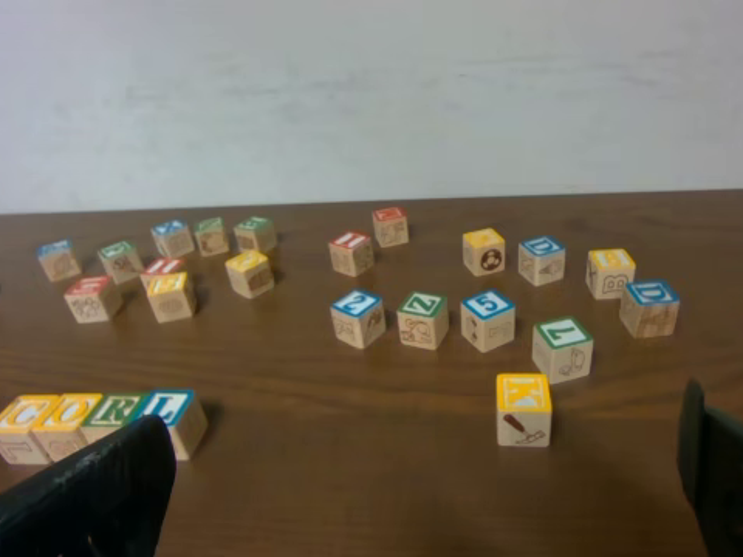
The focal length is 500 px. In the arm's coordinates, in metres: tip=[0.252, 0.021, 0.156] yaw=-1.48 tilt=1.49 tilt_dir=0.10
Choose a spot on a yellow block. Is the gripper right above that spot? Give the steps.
Yellow block: pixel (523, 387)
Going straight down, the gripper lands: below the picture
Error right in the picture: about 0.047 m
Error up in the picture: about 0.156 m
Picture right, in the arm's axes = (cos(yaw), sin(yaw)) = (cos(-1.48), sin(-1.48)) = (0.091, -0.996)
Picture up, in the arm's axes = (-sin(yaw), cos(yaw)) = (0.996, 0.091)
Move = error right * picture right + error up * picture up = 0.047 * (0.091, -0.996) + 0.156 * (0.996, 0.091) = (0.160, -0.033) m
New position = tip + move = (0.252, 0.021) + (0.160, -0.033) = (0.412, -0.012) m
Distance to move = sqrt(0.160^2 + (-0.033)^2) = 0.163 m
Lined up (within 0.02 m)? 0.163 >= 0.02, so no
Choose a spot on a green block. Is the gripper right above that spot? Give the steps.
Green block: pixel (424, 304)
Going straight down, the gripper lands: below the picture
Error right in the picture: about -0.009 m
Error up in the picture: about 0.251 m
Picture right, in the arm's axes = (cos(yaw), sin(yaw)) = (cos(-1.48), sin(-1.48)) = (0.091, -0.996)
Picture up, in the arm's axes = (-sin(yaw), cos(yaw)) = (0.996, 0.091)
Move = error right * picture right + error up * picture up = -0.009 * (0.091, -0.996) + 0.251 * (0.996, 0.091) = (0.249, 0.032) m
New position = tip + move = (0.252, 0.021) + (0.249, 0.032) = (0.501, 0.053) m
Distance to move = sqrt(0.249^2 + 0.032^2) = 0.251 m
Lined up (within 0.02 m)? 0.251 >= 0.02, so no
